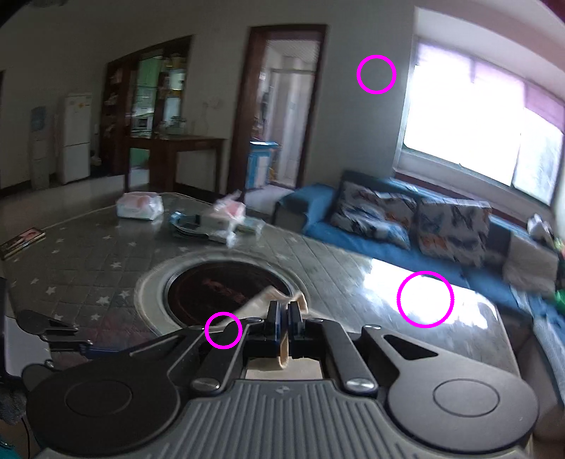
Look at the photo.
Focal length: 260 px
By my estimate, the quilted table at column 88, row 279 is 0.40m from the camera.
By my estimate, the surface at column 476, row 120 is 2.02m from the camera.
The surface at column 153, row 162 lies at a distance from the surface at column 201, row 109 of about 0.82m.
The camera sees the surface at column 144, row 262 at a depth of 0.50m.
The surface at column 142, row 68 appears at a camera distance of 3.11m.
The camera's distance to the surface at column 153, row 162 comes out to 2.62m.
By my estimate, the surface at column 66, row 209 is 2.13m from the camera.
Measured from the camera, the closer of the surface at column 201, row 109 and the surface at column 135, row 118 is the surface at column 201, row 109.
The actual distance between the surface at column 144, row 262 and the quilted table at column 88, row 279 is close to 0.13m.
